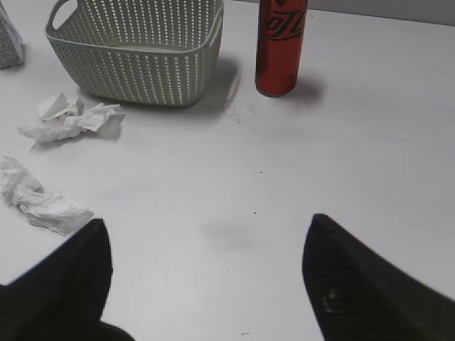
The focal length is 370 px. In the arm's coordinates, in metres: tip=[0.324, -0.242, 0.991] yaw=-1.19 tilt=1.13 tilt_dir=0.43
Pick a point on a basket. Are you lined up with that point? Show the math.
Basket: at (138, 51)
Going straight down, the gripper lands: below the image
Error right in the image ≈ -0.079 m
Error up in the image ≈ 0.287 m
Image right, in the arm's axes = (cos(yaw), sin(yaw)) = (cos(-1.19), sin(-1.19)) = (0.372, -0.928)
Image up, in the arm's axes = (-sin(yaw), cos(yaw)) = (0.928, 0.372)
Move = error right * image right + error up * image up = -0.079 * (0.372, -0.928) + 0.287 * (0.928, 0.372) = (0.237, 0.180) m
New position = tip + move = (0.324, -0.242) + (0.237, 0.180) = (0.561, -0.062) m
Length of the move = sqrt(0.237^2 + 0.180^2) = 0.298 m
Lined up (within 0.02 m)? 0.298 >= 0.02, so no
